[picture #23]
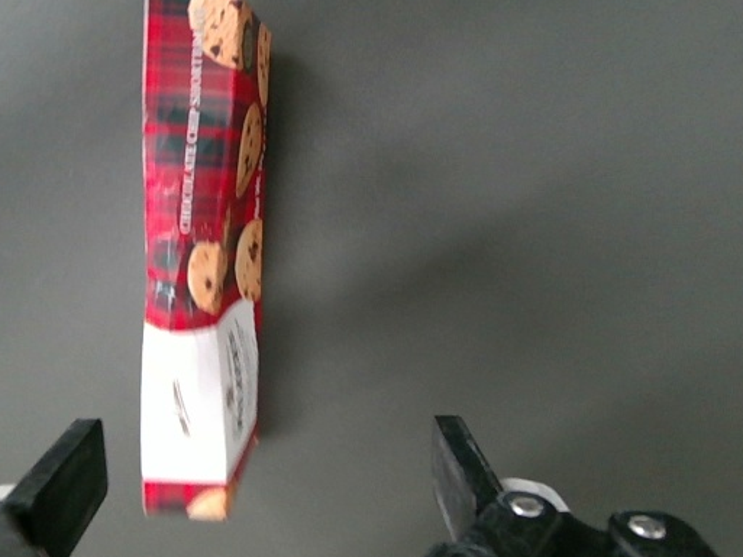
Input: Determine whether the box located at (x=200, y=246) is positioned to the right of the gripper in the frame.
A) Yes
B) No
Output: B) No
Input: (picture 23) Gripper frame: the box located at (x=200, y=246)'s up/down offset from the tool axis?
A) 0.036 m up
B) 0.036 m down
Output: A) 0.036 m up
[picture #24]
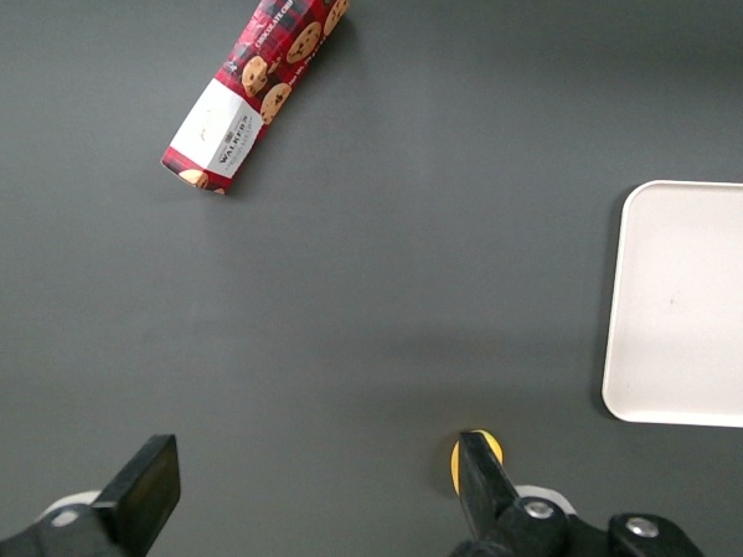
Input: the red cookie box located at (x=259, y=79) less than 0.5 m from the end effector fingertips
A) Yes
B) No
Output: A) Yes
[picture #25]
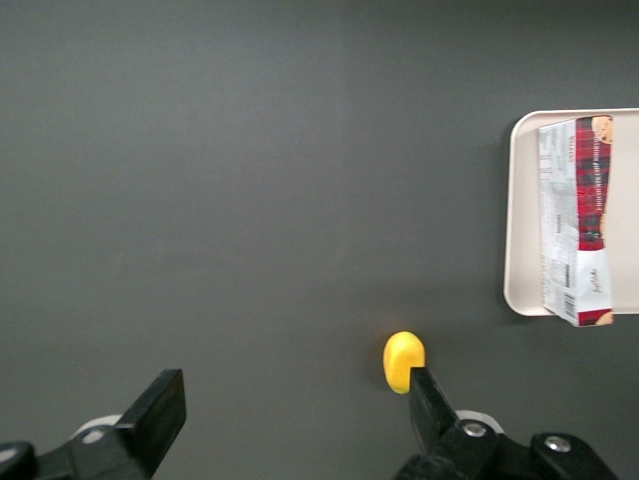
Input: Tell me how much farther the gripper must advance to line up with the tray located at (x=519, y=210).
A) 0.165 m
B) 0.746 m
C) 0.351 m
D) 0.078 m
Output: C) 0.351 m
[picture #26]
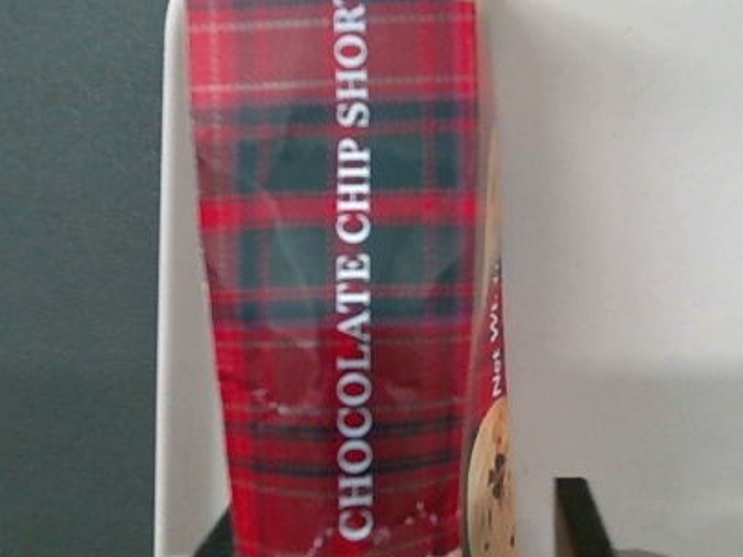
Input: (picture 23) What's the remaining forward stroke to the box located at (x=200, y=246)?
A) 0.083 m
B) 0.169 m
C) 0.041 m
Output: A) 0.083 m
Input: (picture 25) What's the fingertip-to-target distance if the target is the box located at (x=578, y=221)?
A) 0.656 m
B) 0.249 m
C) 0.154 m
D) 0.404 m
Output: D) 0.404 m
